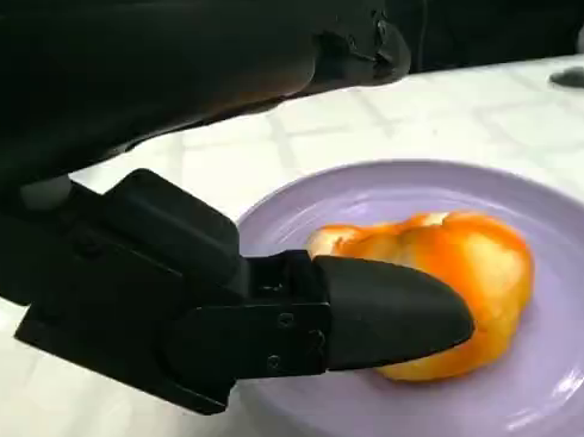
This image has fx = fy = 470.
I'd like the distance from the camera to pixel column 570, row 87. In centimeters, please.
Roughly 49cm from the viewpoint.
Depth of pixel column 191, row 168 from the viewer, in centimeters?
Roughly 38cm.
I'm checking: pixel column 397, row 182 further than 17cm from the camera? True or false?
True
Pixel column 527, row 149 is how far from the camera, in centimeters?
Roughly 37cm.
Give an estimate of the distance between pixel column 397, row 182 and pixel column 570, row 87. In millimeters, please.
roughly 324mm
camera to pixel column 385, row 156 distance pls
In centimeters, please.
Looks like 38cm.
